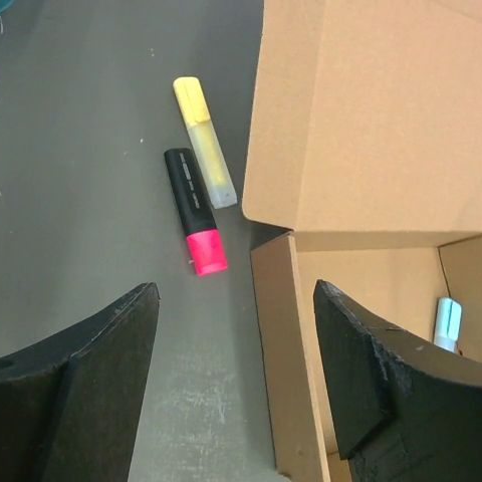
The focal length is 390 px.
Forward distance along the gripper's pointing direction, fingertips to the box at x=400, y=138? 0.187m
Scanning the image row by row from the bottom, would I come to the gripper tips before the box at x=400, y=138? Yes
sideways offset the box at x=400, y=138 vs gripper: Right by 0.133m
